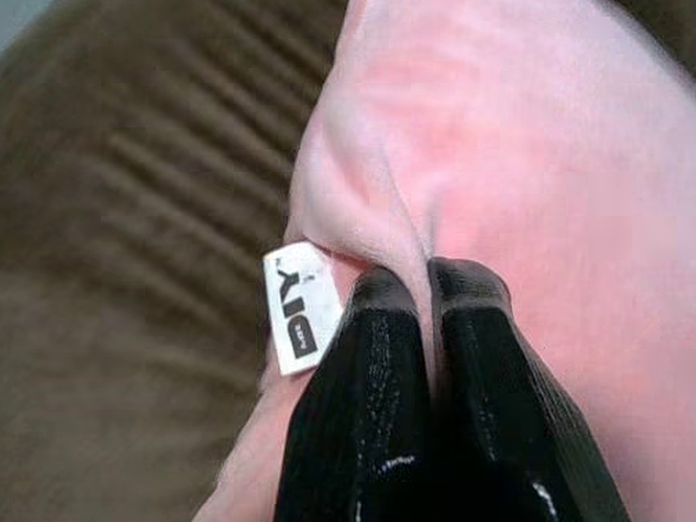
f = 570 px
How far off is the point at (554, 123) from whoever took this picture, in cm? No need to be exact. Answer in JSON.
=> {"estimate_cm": 15}
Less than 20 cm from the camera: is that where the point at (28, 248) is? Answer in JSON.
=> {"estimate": false}
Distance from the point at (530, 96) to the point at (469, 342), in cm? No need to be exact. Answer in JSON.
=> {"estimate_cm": 10}
